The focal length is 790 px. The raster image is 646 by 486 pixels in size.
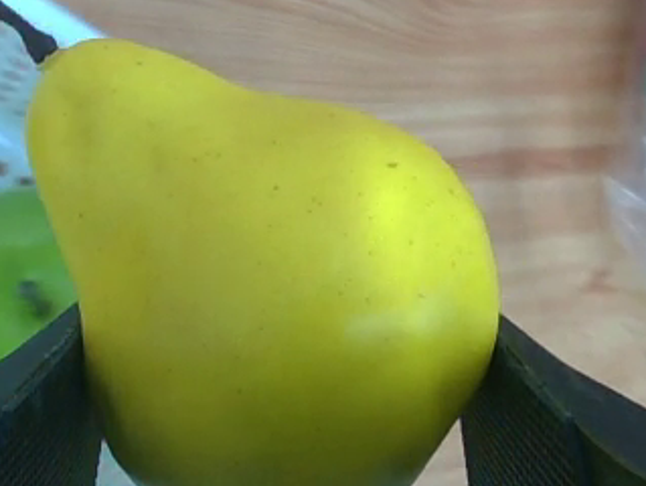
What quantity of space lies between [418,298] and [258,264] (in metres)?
0.02

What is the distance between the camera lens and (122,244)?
108 millimetres

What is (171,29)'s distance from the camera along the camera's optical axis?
1.073 ft

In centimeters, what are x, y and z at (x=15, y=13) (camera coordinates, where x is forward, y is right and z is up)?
(22.1, -8.9, 6.6)

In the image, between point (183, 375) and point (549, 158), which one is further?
point (549, 158)

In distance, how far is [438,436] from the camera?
0.11 meters

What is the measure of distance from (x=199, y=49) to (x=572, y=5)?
20.4 cm

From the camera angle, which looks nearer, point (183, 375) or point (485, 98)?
point (183, 375)

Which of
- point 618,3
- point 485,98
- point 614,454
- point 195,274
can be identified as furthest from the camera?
point 618,3

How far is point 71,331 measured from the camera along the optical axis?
11.9cm

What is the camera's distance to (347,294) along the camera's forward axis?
97 mm

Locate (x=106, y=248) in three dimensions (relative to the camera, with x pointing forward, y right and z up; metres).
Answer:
(0.111, -0.031, -0.001)

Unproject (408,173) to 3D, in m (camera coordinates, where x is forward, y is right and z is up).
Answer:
(0.106, 0.011, 0.009)

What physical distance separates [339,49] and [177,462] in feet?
0.92

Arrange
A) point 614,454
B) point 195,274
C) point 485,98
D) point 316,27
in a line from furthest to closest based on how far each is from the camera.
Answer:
1. point 485,98
2. point 316,27
3. point 195,274
4. point 614,454

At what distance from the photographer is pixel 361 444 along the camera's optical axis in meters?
0.10

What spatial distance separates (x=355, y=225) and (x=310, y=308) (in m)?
0.01

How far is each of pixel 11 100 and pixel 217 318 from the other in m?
0.21

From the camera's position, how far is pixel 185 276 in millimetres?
100

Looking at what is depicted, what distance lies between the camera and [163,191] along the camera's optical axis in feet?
0.35

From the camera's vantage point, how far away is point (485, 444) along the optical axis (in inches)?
4.85

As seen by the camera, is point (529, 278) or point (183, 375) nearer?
point (183, 375)

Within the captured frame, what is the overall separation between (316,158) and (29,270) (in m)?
0.16
